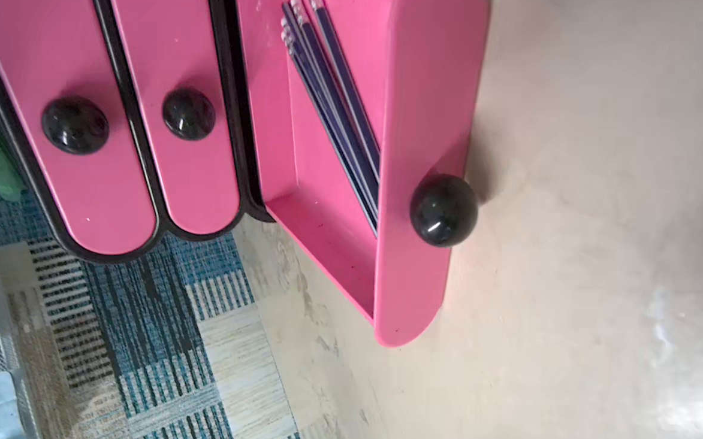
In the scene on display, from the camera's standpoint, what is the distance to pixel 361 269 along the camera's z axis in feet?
0.871

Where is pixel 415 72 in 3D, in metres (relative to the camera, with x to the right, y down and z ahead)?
(0.026, -0.052, 0.161)

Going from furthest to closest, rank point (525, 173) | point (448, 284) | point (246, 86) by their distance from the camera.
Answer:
point (246, 86) → point (448, 284) → point (525, 173)

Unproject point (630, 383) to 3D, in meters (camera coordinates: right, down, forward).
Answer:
(0.108, 0.059, 0.140)

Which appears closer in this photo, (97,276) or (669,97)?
(669,97)

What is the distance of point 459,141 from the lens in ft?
0.612

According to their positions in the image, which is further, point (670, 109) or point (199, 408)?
point (199, 408)

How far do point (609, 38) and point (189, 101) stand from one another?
0.228 meters

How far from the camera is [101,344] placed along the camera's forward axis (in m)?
0.748

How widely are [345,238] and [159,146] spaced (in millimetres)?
130

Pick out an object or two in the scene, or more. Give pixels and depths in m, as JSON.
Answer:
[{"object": "pink plastic drawer", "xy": [432, 61], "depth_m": 0.162}]

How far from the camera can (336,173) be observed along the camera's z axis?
296 millimetres

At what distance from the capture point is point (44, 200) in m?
0.274

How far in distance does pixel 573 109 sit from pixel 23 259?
885 mm

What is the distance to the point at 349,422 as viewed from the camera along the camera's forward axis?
1.506ft

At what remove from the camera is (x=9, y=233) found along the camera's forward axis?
75.9cm

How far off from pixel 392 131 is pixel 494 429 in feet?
0.564

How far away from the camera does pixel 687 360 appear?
0.121 metres
